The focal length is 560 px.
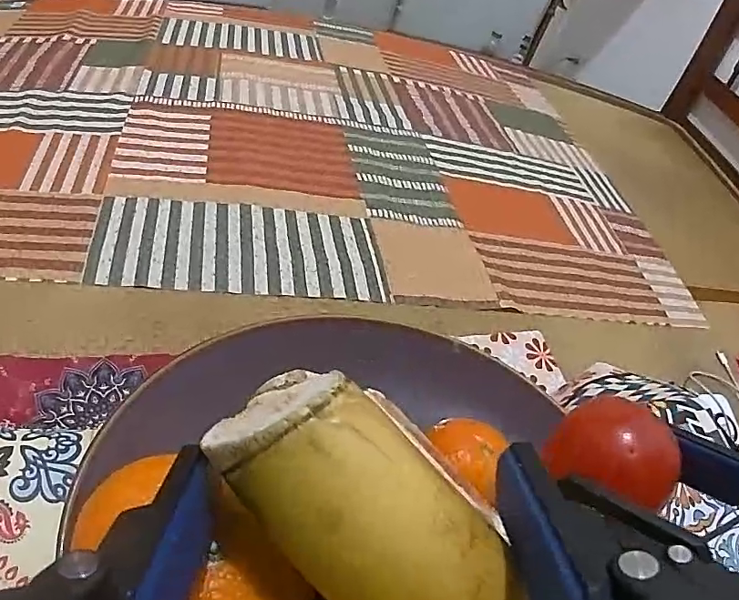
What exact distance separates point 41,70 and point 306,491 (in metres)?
0.827

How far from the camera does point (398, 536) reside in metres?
0.097

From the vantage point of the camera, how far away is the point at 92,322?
1.400ft

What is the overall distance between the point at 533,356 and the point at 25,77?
0.767 metres

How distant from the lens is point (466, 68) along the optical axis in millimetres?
1094

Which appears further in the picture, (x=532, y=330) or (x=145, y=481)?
(x=532, y=330)

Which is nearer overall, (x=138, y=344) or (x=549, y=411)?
(x=549, y=411)

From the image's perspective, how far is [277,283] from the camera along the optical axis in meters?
0.518

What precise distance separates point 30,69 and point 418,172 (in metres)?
0.594

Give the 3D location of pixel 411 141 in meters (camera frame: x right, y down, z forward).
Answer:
(0.061, -0.230, 0.790)

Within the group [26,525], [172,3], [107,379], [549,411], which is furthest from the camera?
[172,3]

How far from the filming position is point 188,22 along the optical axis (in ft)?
2.939

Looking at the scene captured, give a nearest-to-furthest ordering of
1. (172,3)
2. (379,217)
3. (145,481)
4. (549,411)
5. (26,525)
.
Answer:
(145,481)
(26,525)
(549,411)
(379,217)
(172,3)

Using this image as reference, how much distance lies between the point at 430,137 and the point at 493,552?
0.777 meters

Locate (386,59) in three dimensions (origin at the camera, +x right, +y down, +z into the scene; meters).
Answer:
(0.034, -0.458, 1.000)

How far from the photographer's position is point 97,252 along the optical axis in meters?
0.479

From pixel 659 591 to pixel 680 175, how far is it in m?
1.289

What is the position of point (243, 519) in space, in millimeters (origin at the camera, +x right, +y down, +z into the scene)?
(-29, 51, 121)

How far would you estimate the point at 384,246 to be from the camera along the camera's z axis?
60.0cm

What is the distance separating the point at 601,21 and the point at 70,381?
2.014m

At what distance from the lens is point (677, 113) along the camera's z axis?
1423 mm

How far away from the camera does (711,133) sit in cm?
133.1

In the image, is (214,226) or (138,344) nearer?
(138,344)
